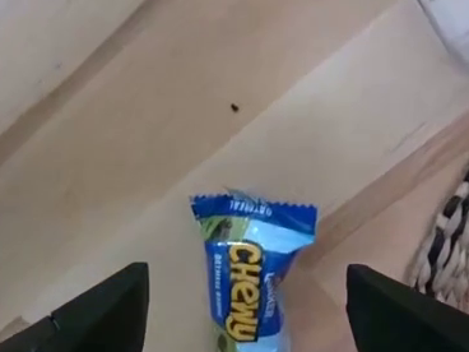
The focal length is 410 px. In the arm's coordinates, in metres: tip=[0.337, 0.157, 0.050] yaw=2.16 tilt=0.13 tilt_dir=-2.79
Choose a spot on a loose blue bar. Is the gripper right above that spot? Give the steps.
Loose blue bar: pixel (247, 319)
Going straight down, the gripper lands at: (241, 258)
Gap right in the picture: about 0.002 m
Gap up in the picture: about -0.020 m
Picture right, in the arm's axes = (cos(yaw), sin(yaw)) = (cos(2.16), sin(2.16)) = (-0.556, 0.831)
Picture up, in the arm's axes = (-sin(yaw), cos(yaw)) = (-0.831, -0.556)
Move = gap right * picture right + gap up * picture up = 0.002 * (-0.556, 0.831) + (-0.020) * (-0.831, -0.556) = (0.016, 0.013) m
Target = tip + move = (0.337, 0.157) + (0.016, 0.013) = (0.353, 0.170) m
Distance to move = sqrt(0.016^2 + 0.013^2) = 0.021 m
Lined up (within 0.02 m)? 0.021 >= 0.02, so no
